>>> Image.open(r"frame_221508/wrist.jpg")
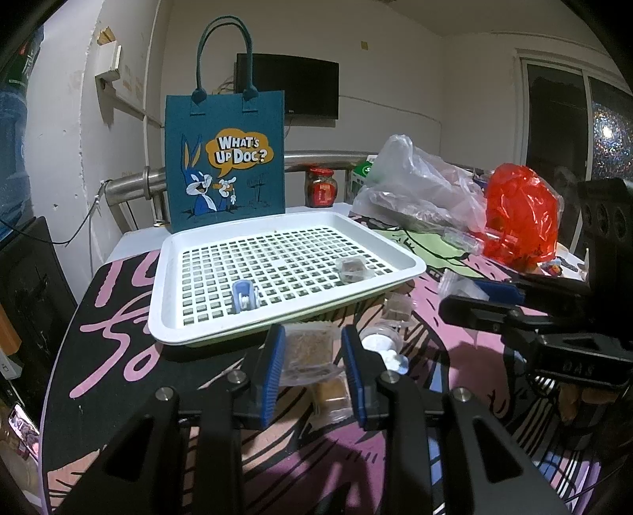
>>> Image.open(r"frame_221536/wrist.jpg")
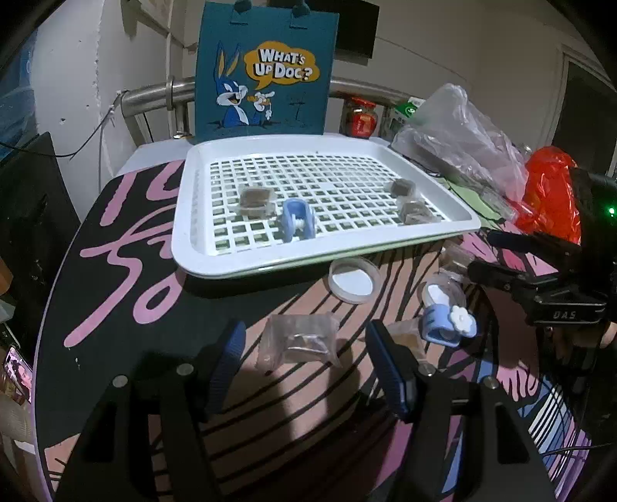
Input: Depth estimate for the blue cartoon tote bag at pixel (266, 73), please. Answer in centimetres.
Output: 33.6 cm
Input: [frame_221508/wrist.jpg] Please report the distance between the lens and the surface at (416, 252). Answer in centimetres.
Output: 40.2 cm
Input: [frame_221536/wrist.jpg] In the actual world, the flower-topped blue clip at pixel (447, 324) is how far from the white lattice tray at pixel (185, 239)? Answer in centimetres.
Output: 18.7 cm
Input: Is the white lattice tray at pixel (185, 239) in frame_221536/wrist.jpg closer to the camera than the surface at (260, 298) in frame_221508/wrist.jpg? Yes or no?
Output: yes
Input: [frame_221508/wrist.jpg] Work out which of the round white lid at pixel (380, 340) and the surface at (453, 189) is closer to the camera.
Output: the round white lid at pixel (380, 340)
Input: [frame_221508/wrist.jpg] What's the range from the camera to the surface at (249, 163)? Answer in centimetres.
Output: 47.6 cm
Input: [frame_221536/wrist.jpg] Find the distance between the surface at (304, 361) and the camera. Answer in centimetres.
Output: 13.5 cm
